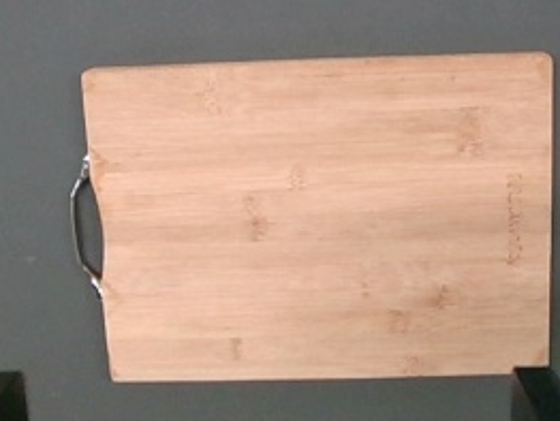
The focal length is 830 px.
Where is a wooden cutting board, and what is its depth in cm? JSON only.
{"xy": [315, 219], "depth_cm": 59.9}
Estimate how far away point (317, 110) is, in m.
0.586
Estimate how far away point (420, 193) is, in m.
0.593
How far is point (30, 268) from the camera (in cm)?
62.2
